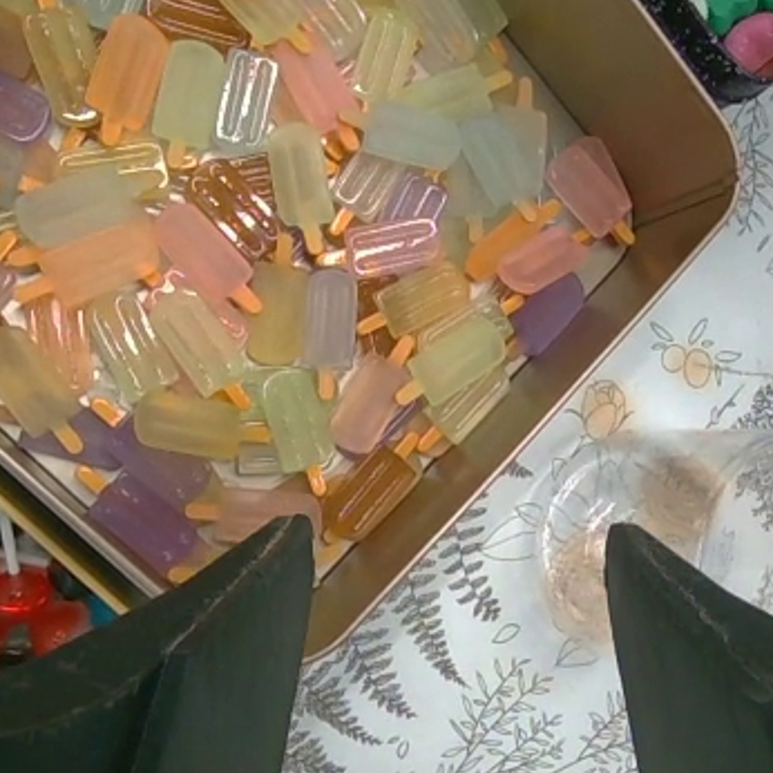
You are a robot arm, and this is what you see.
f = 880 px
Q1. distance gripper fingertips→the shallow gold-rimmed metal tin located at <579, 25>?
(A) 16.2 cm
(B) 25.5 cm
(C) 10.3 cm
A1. A

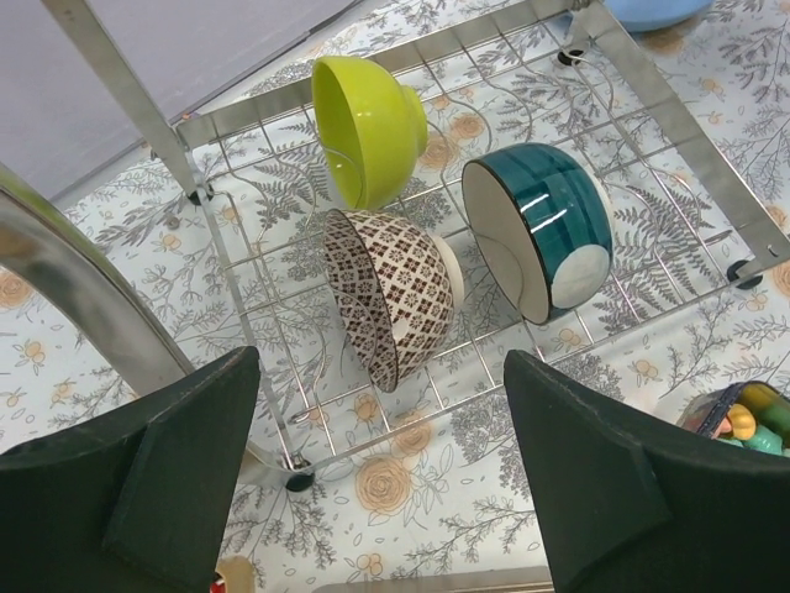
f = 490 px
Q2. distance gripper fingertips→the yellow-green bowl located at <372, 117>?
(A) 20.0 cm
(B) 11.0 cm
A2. A

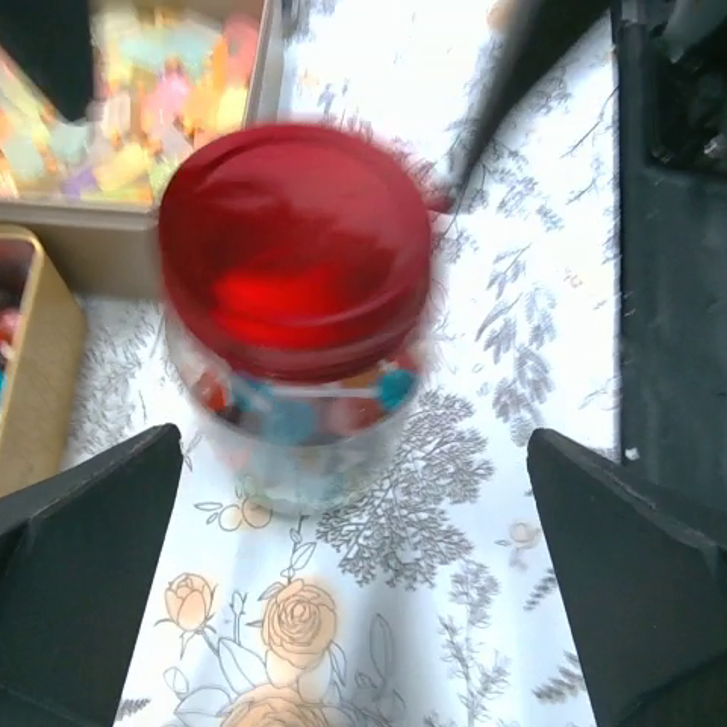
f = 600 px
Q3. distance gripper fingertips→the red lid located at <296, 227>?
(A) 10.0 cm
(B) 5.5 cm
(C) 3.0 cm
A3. B

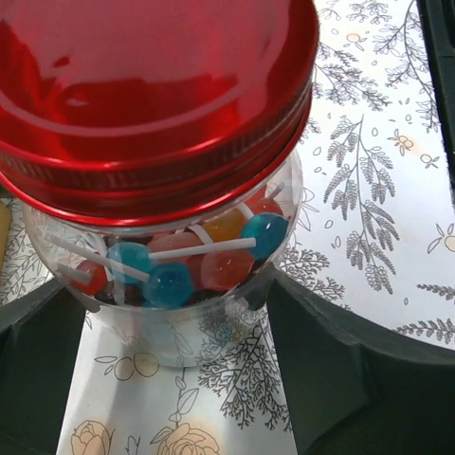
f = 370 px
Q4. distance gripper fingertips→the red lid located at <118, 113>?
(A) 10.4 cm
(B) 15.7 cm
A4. A

